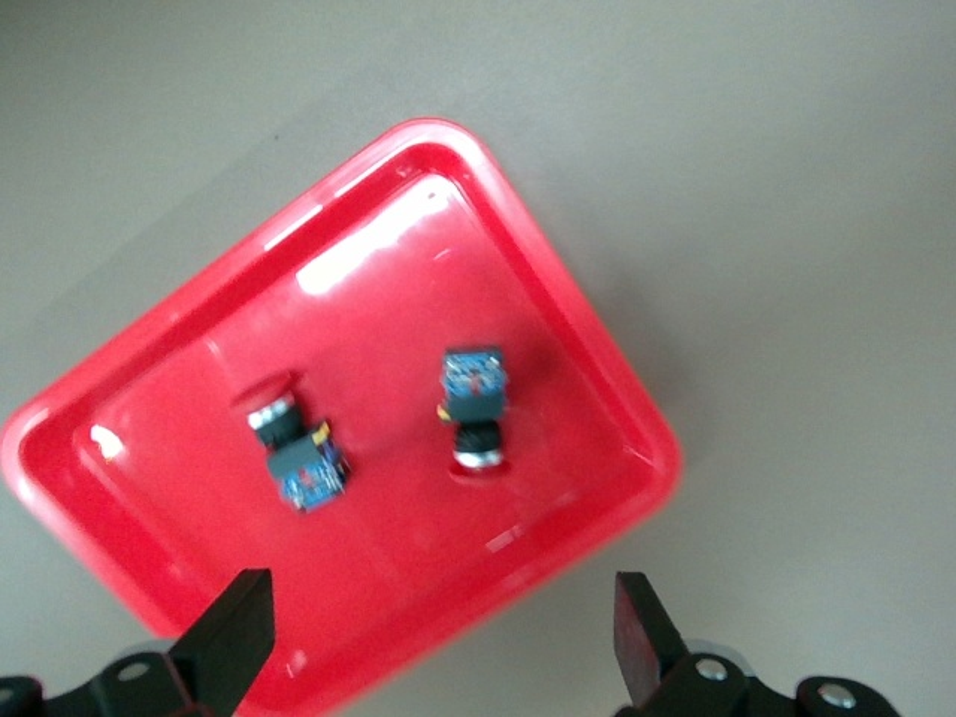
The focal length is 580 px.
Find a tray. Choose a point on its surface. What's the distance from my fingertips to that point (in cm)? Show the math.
Where the fingertips would meet: pixel (446, 583), depth ≈ 16.4 cm
Tray: pixel (598, 359), depth ≈ 32.9 cm
Ahead = object depth − fingertip depth = 32.9 − 16.4 = 16.5 cm
Right of the fingertips ≈ 7.6 cm
Down from the fingertips ≈ -6.5 cm
Distance = √(ahead² + right² + down²) = √(16.5² + 7.6² + (-6.5)²) = 19.3 cm
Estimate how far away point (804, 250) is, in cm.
34.4
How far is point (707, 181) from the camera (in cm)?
33.3
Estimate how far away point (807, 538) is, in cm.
39.4
